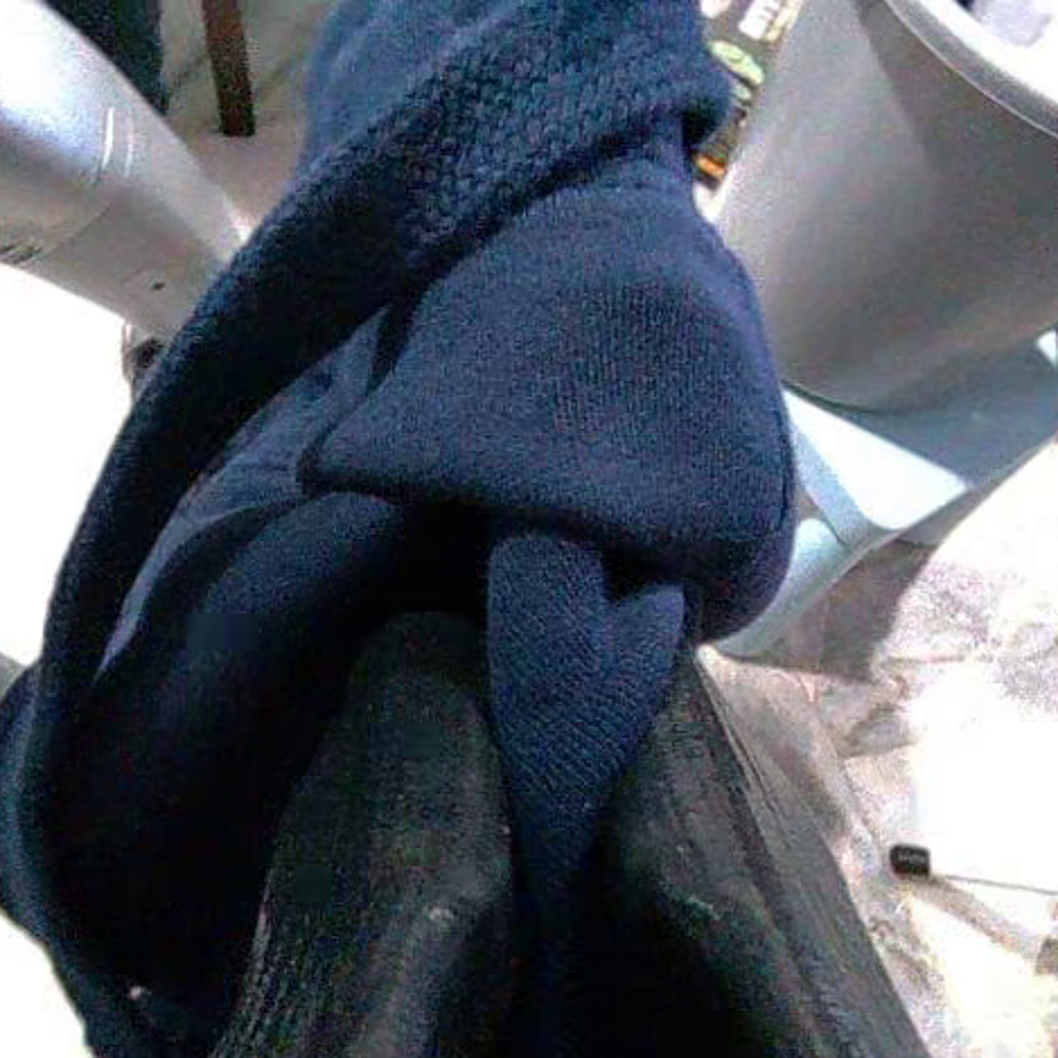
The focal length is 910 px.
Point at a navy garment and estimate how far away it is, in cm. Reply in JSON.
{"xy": [522, 434], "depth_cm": 7.0}
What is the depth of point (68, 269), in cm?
38.0
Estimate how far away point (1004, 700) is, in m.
0.91
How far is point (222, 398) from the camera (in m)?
0.08
